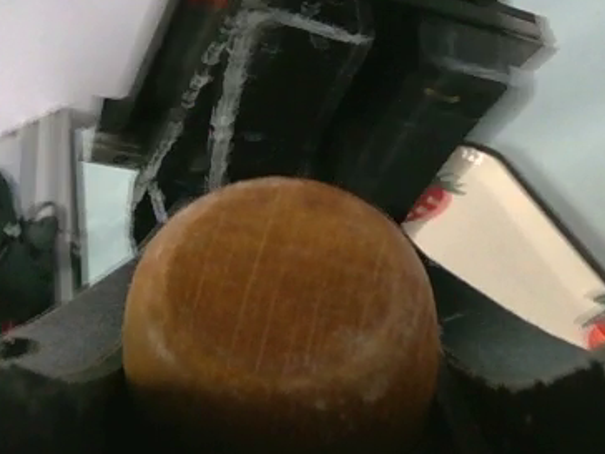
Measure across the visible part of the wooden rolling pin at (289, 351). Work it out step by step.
True span ≈ 3.2 cm
Edge pixels: (123, 351), (439, 351)
Span in the image = 439 - 123 = 316 px
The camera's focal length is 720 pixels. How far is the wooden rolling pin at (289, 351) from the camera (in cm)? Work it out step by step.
Depth = focal length * true span / span in the image = 720 * 3.2 / 316 = 7.3 cm
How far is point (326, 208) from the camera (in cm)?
7.8
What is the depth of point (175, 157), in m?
0.17
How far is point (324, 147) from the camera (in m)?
0.15
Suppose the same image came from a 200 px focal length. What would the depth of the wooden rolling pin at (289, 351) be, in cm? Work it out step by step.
Depth = focal length * true span / span in the image = 200 * 3.2 / 316 = 2.0 cm
